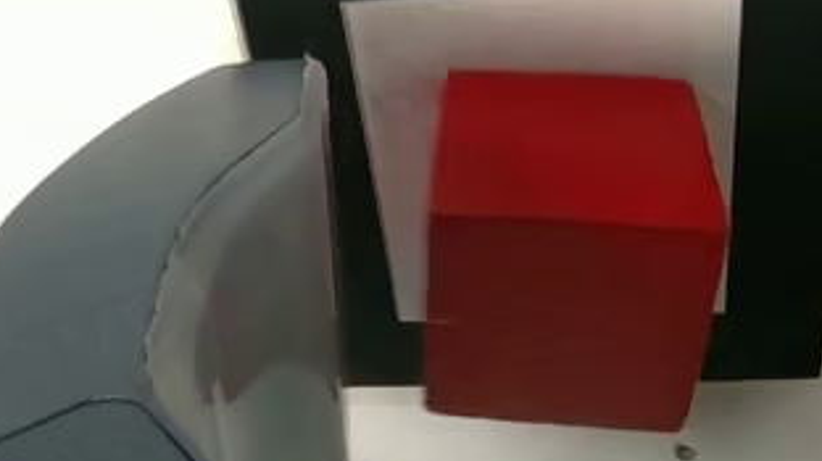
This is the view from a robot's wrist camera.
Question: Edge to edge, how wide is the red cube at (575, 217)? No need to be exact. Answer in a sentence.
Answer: The estimated width of the red cube at (575, 217) is 4 centimeters.

